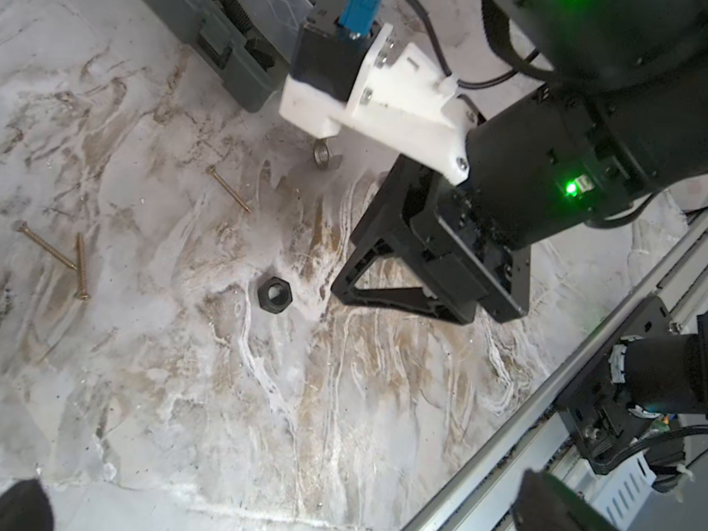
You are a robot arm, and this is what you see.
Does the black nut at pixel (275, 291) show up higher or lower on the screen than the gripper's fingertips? The black nut at pixel (275, 291) is higher in the image.
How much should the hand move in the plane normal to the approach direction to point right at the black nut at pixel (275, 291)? In gripper coordinates, pointing the fingers straight at the black nut at pixel (275, 291) calls for a shift of 6 millimeters to the left and 92 millimeters down.
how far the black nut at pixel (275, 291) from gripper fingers Around 237 millimeters to the black nut at pixel (275, 291).
